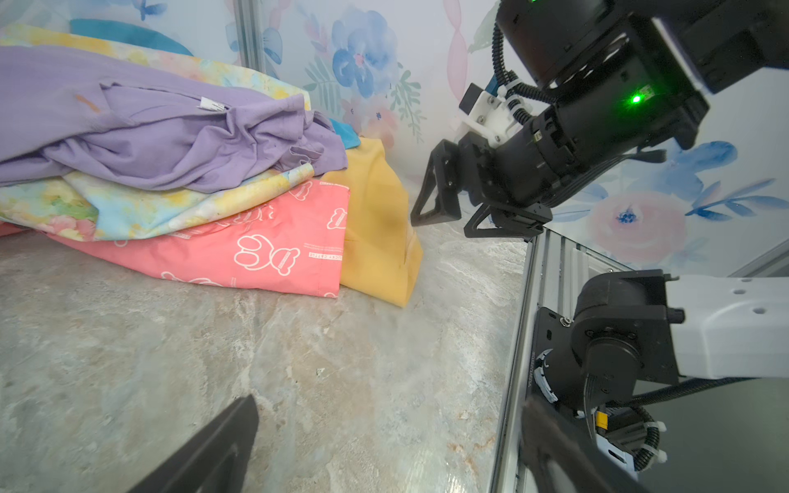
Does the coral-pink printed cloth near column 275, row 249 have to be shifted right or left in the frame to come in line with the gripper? Right.
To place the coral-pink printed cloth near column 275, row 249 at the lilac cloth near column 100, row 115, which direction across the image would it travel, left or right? Left.
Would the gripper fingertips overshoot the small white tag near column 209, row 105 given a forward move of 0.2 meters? No.
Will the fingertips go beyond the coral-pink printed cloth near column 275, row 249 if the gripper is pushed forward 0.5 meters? Yes.
